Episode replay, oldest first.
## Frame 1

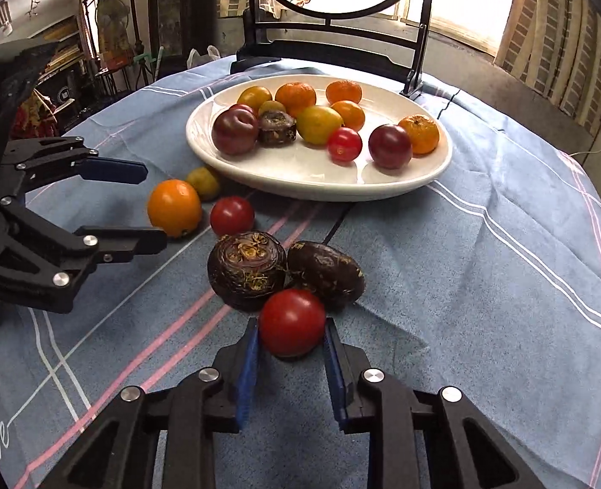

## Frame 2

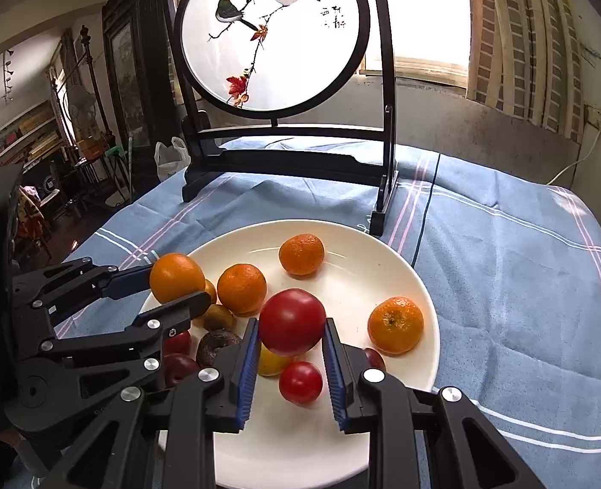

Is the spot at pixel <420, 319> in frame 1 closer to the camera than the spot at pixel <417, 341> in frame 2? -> yes
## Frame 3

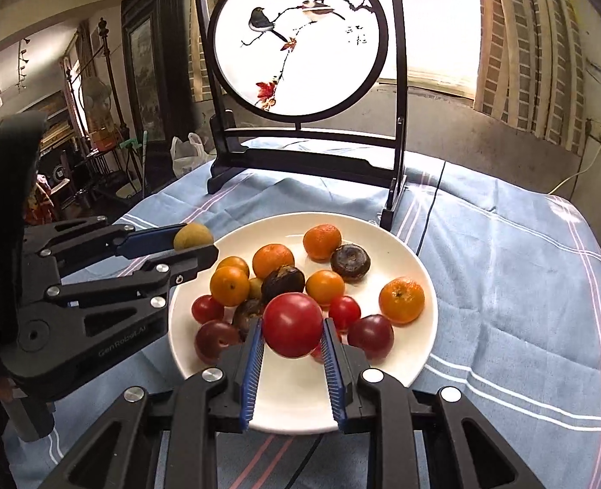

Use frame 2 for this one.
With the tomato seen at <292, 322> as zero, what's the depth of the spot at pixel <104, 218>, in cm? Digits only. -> 195.3
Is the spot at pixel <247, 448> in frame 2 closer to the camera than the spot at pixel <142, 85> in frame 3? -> yes
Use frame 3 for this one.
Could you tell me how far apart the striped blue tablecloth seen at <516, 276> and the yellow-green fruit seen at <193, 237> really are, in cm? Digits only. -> 36.9
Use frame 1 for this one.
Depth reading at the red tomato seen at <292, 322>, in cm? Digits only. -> 10.6
